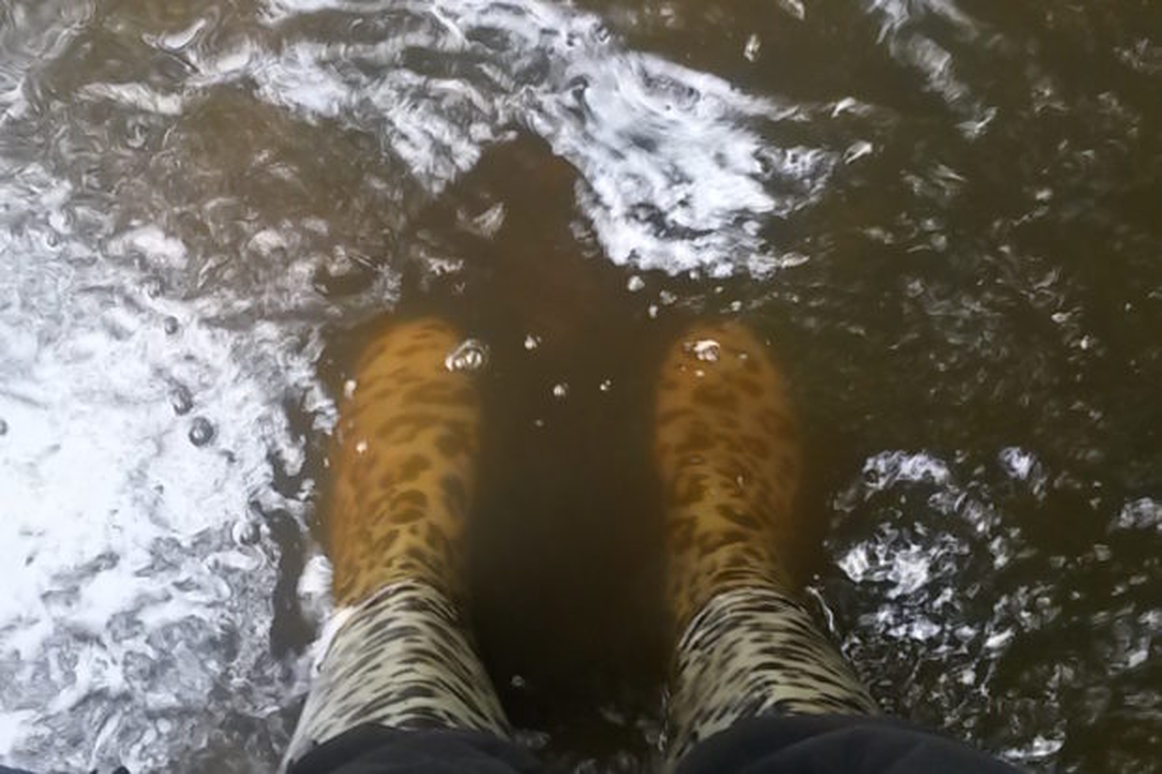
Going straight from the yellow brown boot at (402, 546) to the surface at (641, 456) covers 0.2m.
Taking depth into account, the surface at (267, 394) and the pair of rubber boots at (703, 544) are 0.3m apart.
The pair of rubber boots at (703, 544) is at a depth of 1.4m.
